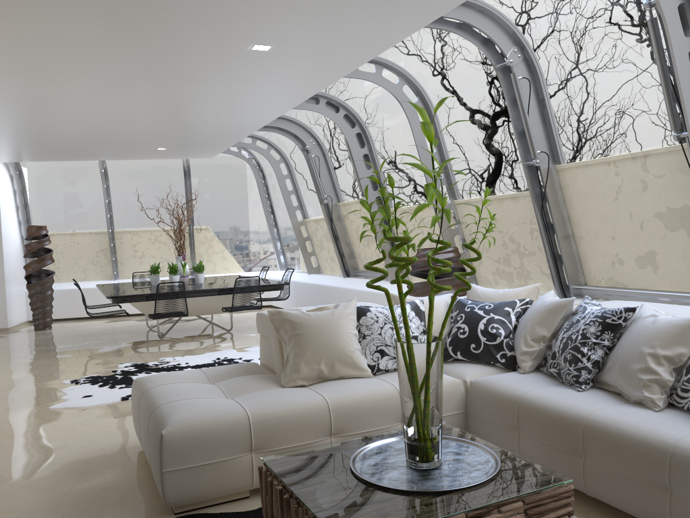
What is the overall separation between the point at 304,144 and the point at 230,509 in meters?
6.93

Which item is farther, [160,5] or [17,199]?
[17,199]

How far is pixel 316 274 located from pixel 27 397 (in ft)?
18.9

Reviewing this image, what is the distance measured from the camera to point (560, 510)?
7.29ft

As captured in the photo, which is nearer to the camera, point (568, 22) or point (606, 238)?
point (568, 22)

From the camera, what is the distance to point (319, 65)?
5288mm

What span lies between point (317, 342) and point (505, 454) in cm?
151

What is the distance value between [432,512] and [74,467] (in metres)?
2.69

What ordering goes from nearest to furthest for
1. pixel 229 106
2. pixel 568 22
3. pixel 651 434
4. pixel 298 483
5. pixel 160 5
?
pixel 298 483
pixel 651 434
pixel 160 5
pixel 568 22
pixel 229 106

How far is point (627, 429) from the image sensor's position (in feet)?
8.83

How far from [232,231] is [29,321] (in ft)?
14.0

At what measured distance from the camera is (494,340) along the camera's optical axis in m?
3.95

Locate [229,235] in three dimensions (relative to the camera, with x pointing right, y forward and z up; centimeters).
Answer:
(-241, 1247, 49)

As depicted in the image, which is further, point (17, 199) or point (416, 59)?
point (17, 199)

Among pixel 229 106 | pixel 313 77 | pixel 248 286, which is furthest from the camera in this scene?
pixel 248 286

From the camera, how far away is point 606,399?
307 cm

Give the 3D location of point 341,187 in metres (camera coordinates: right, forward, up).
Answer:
(-0.05, 9.26, 1.11)

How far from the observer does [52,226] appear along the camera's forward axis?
11715 mm

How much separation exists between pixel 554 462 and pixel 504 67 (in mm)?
3401

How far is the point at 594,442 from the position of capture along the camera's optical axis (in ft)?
9.26

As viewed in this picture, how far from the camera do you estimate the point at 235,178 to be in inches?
477

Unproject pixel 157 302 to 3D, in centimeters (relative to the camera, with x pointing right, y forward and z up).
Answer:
(-237, 756, -55)

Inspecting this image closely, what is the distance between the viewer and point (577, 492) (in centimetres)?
310
